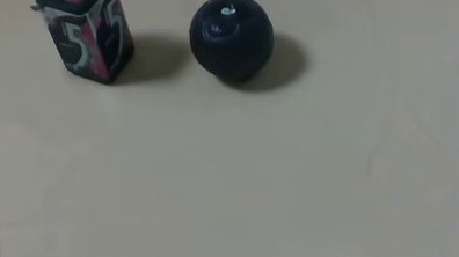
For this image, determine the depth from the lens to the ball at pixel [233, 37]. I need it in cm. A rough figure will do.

47 cm from the camera.

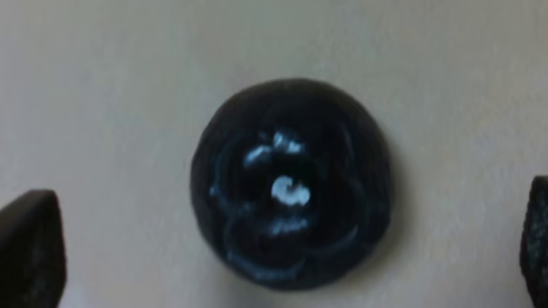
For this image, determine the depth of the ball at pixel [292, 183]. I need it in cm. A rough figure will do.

15 cm from the camera.

